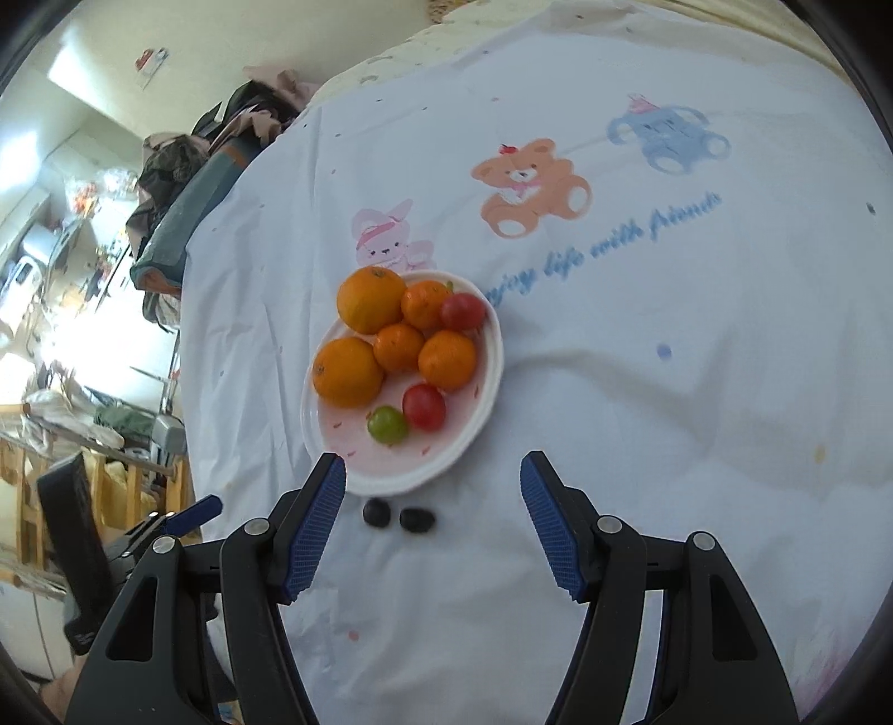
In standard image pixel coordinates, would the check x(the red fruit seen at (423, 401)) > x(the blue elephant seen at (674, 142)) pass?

No

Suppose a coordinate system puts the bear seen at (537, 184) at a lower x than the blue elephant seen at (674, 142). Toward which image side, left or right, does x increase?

Right

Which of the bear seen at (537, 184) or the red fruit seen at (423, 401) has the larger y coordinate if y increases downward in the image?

The red fruit

